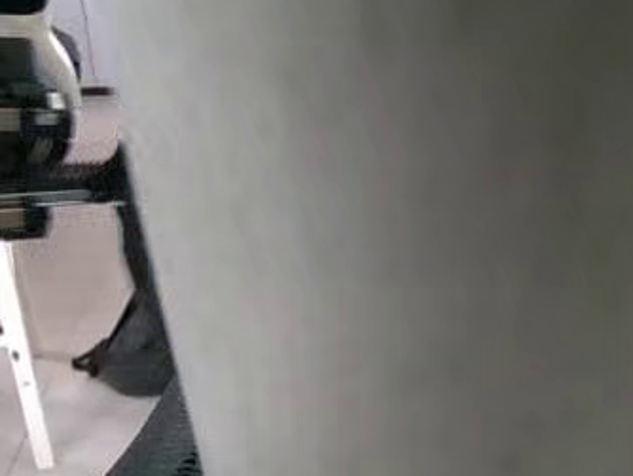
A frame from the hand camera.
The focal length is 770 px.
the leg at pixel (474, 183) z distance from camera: 5cm
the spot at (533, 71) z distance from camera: 4cm
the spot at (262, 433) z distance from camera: 6cm
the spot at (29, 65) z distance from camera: 23cm
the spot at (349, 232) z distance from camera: 5cm
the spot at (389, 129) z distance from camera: 5cm
